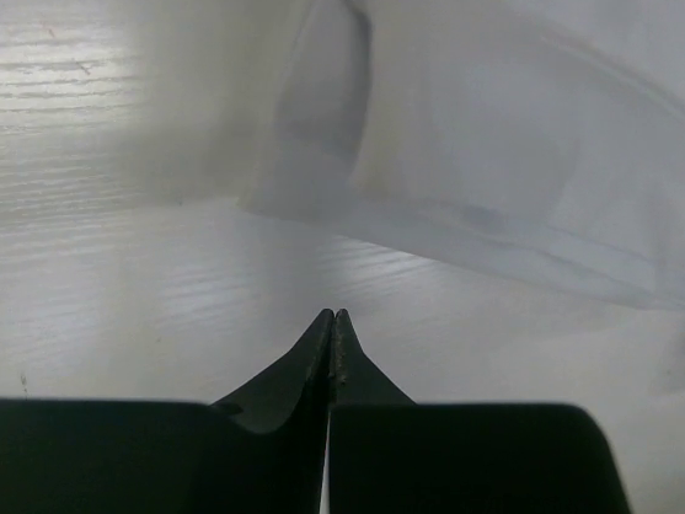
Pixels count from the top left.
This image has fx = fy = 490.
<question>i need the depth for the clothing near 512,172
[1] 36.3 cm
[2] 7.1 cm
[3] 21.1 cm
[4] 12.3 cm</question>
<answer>3</answer>
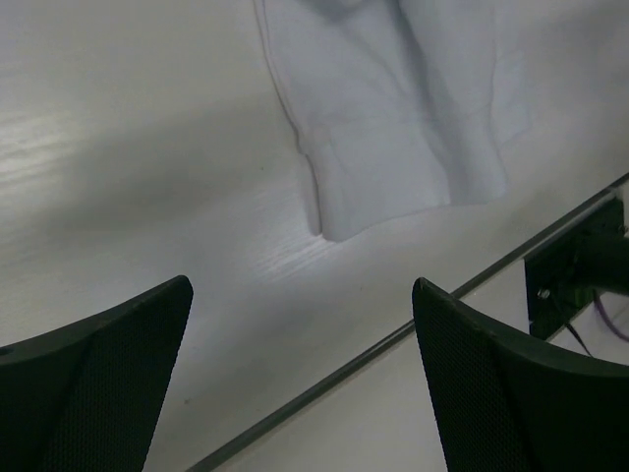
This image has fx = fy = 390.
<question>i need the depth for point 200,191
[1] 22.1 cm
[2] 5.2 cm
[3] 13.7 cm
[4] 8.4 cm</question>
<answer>1</answer>
